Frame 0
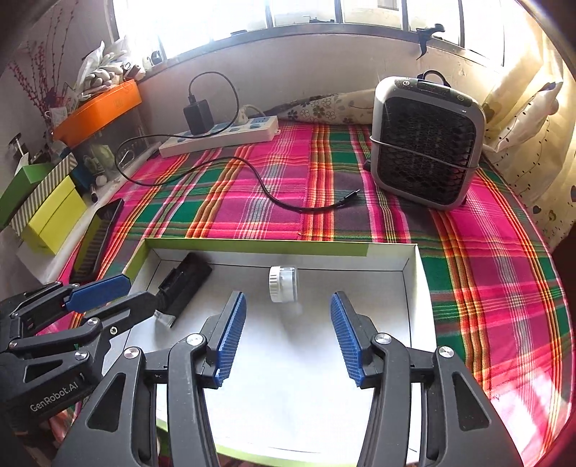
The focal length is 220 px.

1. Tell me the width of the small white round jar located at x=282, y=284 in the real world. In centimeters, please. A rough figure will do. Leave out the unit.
2
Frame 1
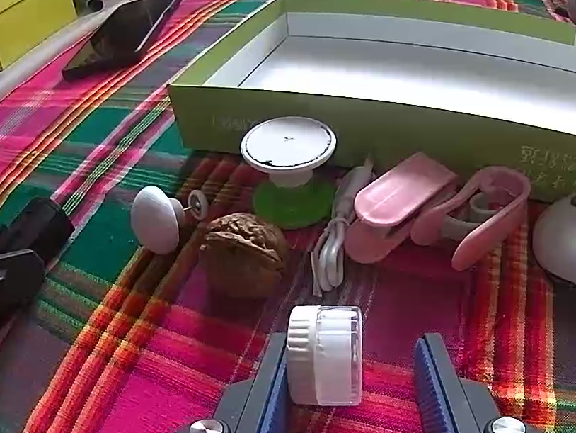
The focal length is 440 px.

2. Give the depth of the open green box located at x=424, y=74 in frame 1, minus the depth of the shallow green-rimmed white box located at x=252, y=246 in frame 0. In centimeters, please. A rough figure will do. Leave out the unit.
7
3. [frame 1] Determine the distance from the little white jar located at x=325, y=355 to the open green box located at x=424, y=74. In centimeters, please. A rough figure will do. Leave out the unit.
19
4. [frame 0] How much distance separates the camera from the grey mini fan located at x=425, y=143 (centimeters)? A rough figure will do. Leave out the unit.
16
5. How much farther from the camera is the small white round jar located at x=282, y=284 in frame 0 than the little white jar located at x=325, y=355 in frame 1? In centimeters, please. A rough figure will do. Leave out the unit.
4
